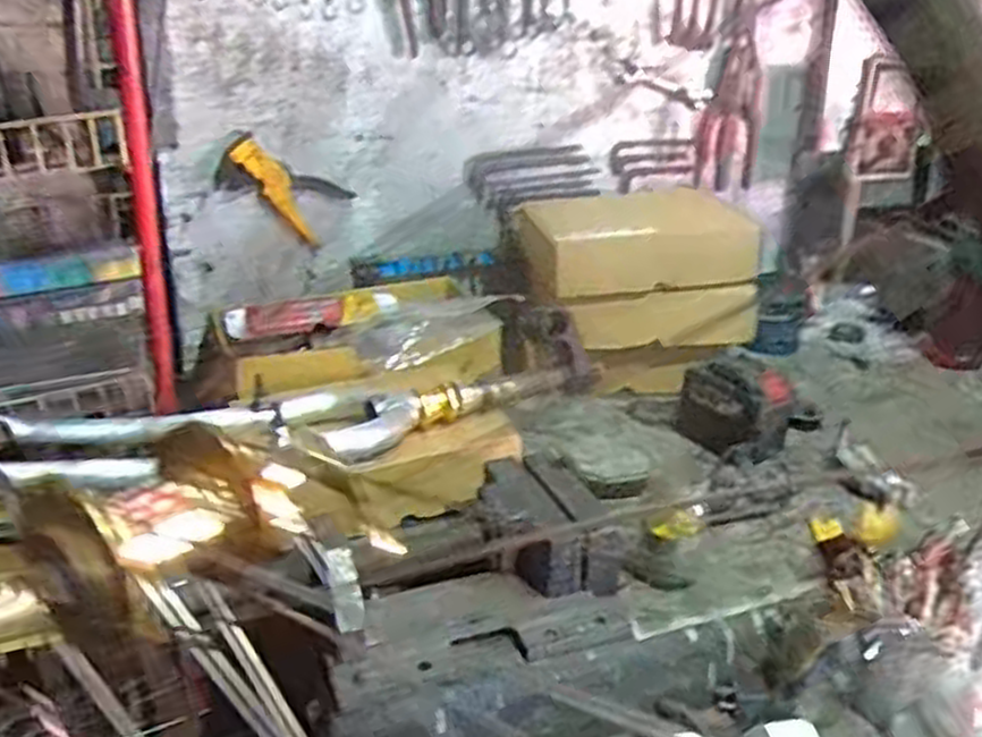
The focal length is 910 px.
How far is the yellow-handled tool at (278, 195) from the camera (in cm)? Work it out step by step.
Edge pixels: (241, 133), (350, 200)
Actual size across the view: about 16.7 cm
Size in pixels = sqrt((350 - 241)^2 + (200 - 133)^2) = 128 px
Distance from the camera = focal length * actual size / size in pixels = 910 * 16.7 / 128 = 118.7 cm
